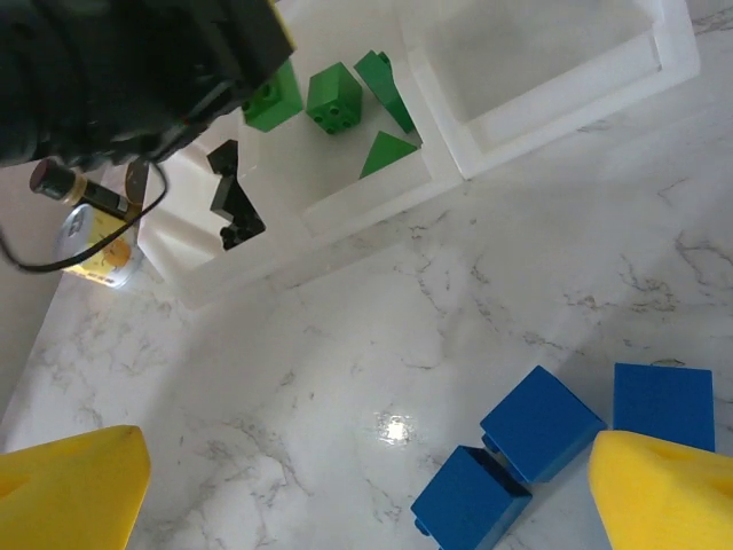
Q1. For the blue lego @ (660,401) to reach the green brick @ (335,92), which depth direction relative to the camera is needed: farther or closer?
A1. farther

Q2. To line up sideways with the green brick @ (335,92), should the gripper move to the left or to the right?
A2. left

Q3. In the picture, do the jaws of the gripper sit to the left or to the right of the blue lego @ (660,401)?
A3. left

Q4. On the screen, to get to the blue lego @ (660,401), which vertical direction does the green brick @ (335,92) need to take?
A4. down

